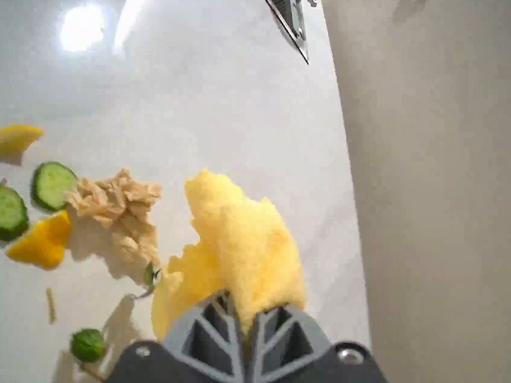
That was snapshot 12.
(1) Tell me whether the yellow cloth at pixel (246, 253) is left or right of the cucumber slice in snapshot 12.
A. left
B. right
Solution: B
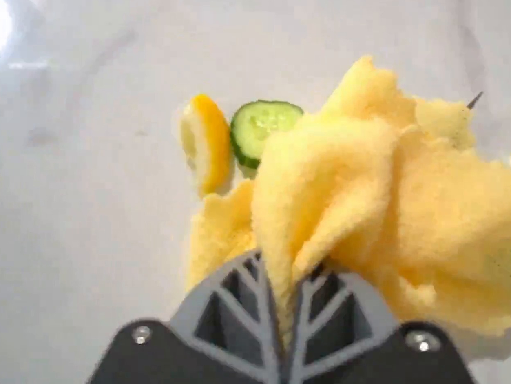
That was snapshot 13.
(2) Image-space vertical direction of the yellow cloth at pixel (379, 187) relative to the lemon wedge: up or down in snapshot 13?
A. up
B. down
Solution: B
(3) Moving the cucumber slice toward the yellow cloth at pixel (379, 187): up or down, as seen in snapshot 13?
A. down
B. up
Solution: A
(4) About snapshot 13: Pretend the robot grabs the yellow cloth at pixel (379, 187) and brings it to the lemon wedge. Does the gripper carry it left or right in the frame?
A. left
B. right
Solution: A
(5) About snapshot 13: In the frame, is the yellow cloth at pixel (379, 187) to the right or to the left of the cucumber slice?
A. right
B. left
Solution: A
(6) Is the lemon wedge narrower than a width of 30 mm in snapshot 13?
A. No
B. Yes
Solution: B
